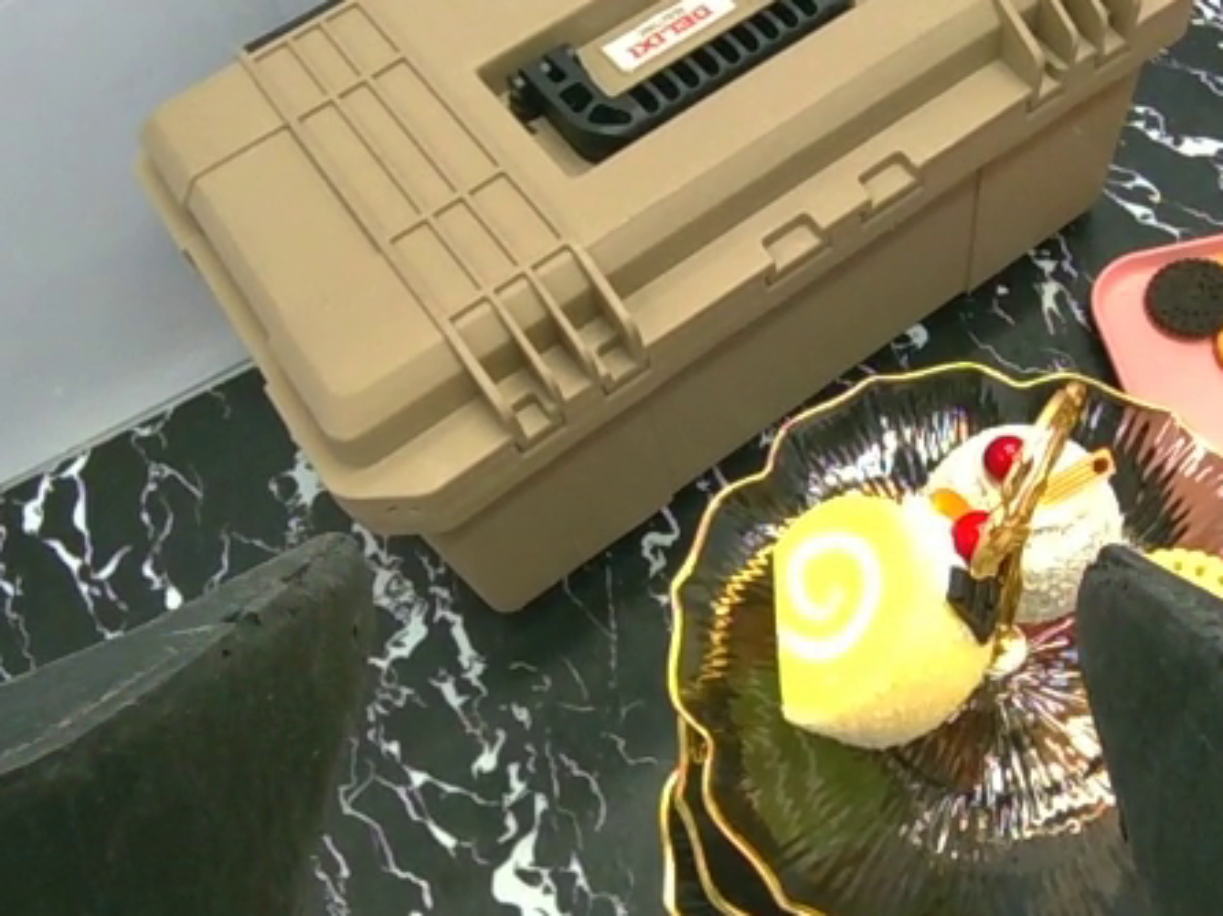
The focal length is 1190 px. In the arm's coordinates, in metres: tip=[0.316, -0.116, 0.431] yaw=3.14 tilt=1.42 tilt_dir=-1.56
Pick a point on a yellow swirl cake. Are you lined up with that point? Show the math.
Yellow swirl cake: pixel (876, 645)
Going straight down, the gripper lands at: (786, 836)
Offset right in the image ≈ 0.024 m
Offset up in the image ≈ 0.038 m
Image right, in the arm's axes = (cos(yaw), sin(yaw)) = (cos(3.14), sin(3.14)) = (-1.000, 0.002)
Image up, in the arm's axes = (-sin(yaw), cos(yaw)) = (-0.002, -1.000)
Move = offset right × image right + offset up × image up = 0.024 × (-1.000, 0.002) + 0.038 × (-0.002, -1.000) = (-0.024, -0.038) m
New position = tip + move = (0.316, -0.116) + (-0.024, -0.038) = (0.292, -0.154) m
Length of the move = √((-0.024)² + (-0.038)²) = 0.045 m
Lined up (within 0.02 m)? 0.045 ≥ 0.02, so no
